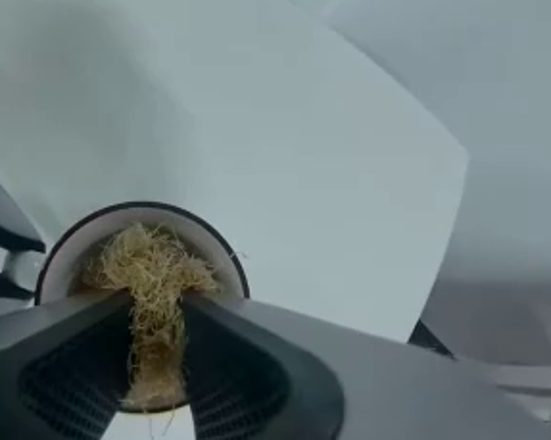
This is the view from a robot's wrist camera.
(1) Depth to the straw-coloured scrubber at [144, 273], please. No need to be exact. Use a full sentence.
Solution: The distance between the camera and the straw-coloured scrubber at [144, 273] comes out to 11 centimetres.
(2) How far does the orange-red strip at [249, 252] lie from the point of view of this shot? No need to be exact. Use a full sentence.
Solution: No orange-red strip in view, so I can't say.
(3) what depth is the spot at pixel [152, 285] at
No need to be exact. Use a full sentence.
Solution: The camera is separated from the spot at pixel [152, 285] by 11 centimetres.
